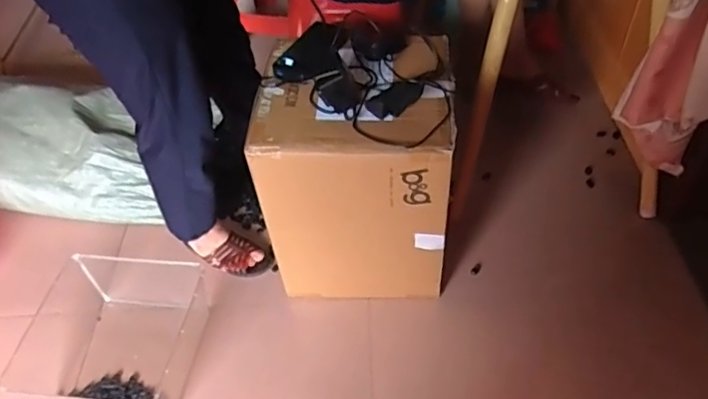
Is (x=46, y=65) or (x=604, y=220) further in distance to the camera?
(x=46, y=65)

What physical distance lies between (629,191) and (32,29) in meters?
1.859

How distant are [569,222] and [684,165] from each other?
0.283 meters

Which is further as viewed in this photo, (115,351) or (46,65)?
(46,65)

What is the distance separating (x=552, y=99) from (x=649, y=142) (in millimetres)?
315

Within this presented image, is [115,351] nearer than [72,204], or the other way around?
[115,351]

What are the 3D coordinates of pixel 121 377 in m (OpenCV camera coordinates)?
(-0.473, 0.362, 1.143)

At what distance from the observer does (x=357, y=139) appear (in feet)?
2.915

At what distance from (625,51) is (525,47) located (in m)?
0.246

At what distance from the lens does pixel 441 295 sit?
1.198 metres

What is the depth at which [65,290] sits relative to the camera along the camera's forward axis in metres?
1.168

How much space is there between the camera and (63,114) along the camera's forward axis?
54.82 inches

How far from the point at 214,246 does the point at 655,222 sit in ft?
3.305

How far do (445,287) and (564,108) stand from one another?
1.908ft

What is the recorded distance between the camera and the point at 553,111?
143.1cm

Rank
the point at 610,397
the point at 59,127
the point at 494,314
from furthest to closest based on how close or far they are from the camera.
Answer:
the point at 59,127 → the point at 494,314 → the point at 610,397

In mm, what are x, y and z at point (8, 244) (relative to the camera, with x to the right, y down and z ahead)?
(-898, 118, 1460)

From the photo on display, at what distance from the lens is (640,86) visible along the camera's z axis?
1.052m

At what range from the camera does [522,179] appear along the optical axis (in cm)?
139.9

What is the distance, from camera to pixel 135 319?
1273 mm

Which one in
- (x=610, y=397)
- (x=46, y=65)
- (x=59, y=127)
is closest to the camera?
(x=610, y=397)

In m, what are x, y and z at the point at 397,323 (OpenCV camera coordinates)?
(0.091, 0.259, 1.174)

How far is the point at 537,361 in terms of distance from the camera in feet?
3.752
